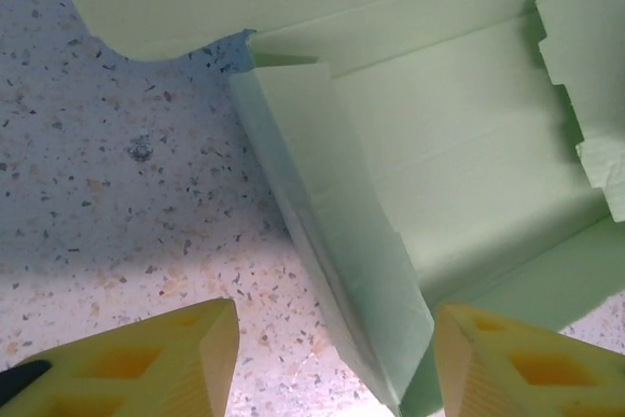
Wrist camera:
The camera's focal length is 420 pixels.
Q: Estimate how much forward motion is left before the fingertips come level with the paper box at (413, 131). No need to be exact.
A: 4 inches.
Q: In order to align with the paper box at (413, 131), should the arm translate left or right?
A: Right.
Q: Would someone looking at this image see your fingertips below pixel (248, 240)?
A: Yes.
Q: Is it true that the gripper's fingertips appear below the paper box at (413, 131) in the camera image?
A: Yes.
